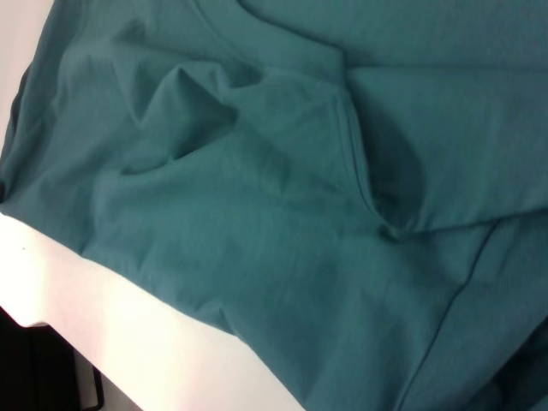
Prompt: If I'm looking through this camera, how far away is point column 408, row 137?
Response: About 253 millimeters

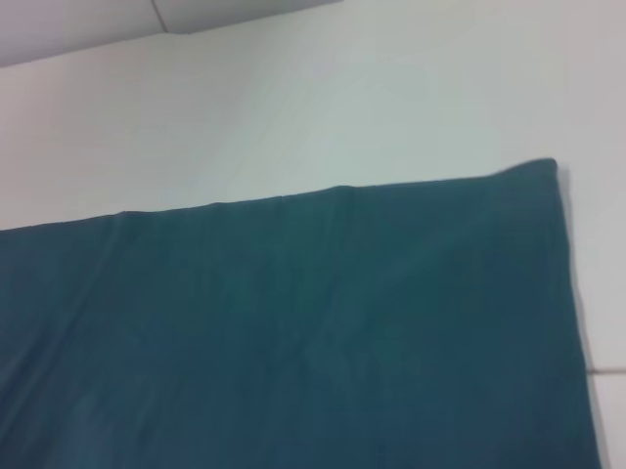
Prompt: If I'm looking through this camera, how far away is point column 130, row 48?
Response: About 847 millimeters

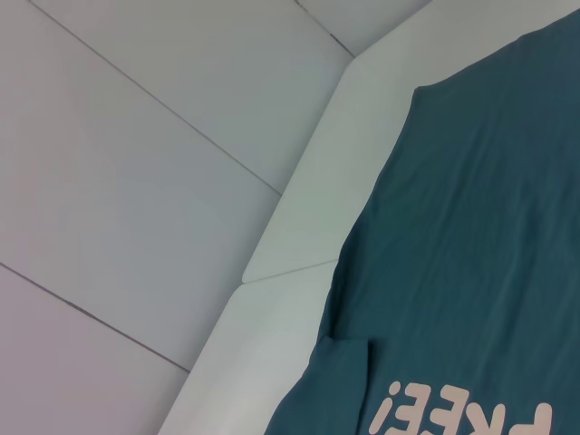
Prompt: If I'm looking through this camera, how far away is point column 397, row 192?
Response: About 701 millimeters

